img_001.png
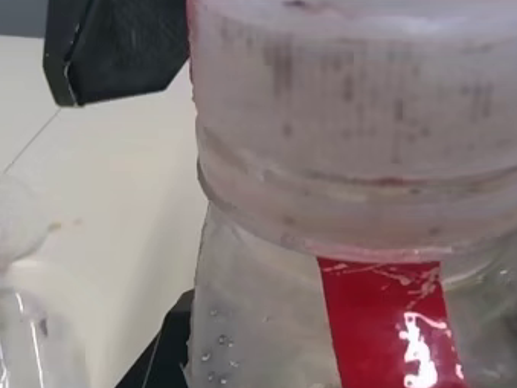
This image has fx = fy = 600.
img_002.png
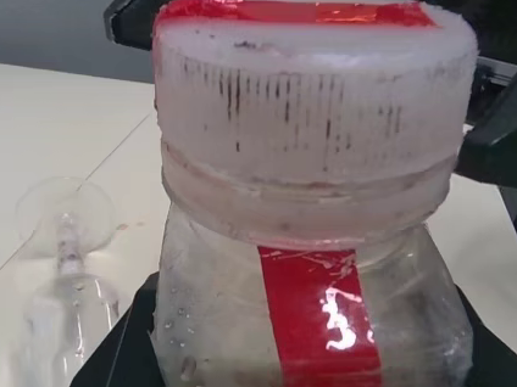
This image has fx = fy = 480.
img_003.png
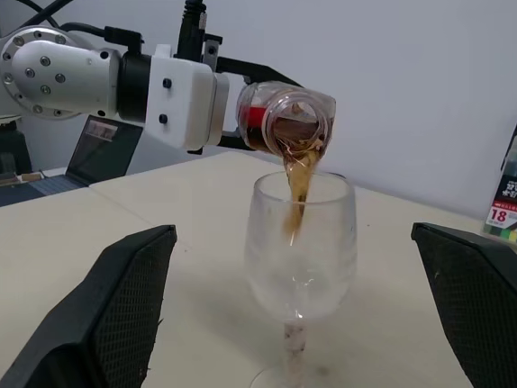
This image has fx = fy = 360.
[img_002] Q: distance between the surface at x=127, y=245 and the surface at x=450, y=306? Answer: 32.0 centimetres
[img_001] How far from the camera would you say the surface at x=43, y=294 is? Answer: 32.4 centimetres
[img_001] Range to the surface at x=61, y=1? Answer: 8.6 centimetres
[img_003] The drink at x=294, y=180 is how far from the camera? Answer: 21.5 centimetres
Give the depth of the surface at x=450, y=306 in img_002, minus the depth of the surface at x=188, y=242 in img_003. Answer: -43.3 centimetres
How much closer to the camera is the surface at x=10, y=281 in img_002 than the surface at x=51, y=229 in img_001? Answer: 4.8 centimetres
